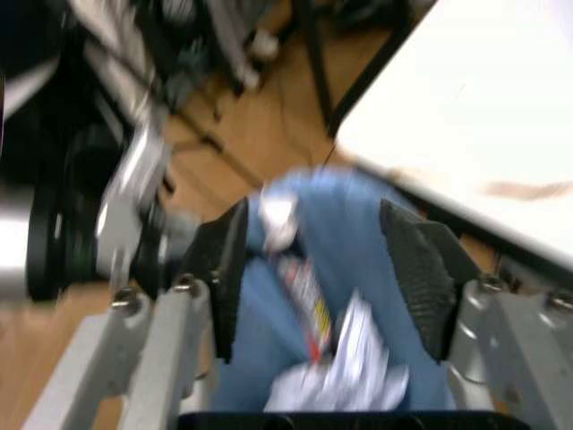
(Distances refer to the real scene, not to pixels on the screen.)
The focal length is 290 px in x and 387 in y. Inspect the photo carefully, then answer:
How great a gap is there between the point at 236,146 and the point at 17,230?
158.6cm

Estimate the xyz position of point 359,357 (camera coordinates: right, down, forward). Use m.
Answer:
(0.077, 0.108, 0.293)

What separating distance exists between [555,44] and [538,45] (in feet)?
0.04

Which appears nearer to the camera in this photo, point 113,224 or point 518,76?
point 113,224

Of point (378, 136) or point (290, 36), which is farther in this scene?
point (290, 36)

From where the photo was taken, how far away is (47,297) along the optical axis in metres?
0.20

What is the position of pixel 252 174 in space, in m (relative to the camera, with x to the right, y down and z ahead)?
(-0.171, -0.168, 1.575)

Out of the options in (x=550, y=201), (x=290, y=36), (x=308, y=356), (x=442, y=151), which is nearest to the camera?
(x=550, y=201)

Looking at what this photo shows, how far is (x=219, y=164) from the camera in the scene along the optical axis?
5.608 ft

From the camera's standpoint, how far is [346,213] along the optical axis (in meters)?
0.23

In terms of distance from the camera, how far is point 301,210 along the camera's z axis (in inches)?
9.13

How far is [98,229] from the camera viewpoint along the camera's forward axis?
0.20 metres

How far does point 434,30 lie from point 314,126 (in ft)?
4.14

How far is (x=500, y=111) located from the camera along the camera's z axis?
25.1 centimetres

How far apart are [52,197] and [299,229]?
0.18 meters

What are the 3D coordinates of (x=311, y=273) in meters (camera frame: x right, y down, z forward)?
(0.026, 0.041, 0.270)

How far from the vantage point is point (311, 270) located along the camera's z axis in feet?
0.88

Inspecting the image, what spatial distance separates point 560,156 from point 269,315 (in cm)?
25.5

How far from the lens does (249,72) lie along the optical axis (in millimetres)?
1931

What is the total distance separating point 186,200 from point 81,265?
1520 millimetres

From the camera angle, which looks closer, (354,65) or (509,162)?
(509,162)

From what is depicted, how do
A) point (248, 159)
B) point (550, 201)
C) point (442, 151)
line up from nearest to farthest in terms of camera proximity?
point (550, 201), point (442, 151), point (248, 159)

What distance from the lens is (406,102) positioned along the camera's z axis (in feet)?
0.98
